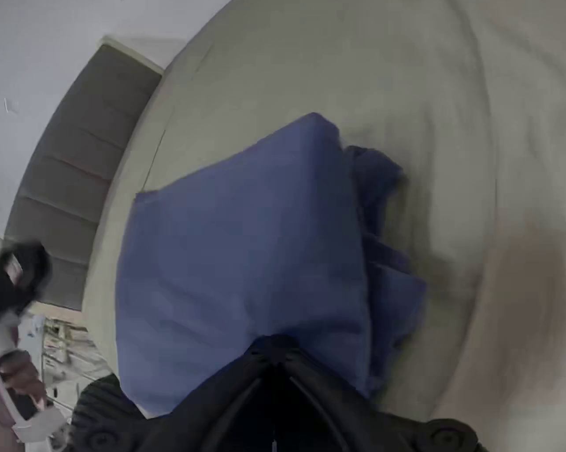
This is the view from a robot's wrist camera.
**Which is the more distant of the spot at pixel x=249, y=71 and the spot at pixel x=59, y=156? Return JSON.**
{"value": "spot at pixel x=59, y=156"}

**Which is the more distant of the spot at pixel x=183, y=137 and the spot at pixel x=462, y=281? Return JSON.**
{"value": "spot at pixel x=183, y=137"}

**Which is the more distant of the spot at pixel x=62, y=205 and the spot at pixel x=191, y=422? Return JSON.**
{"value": "spot at pixel x=62, y=205"}

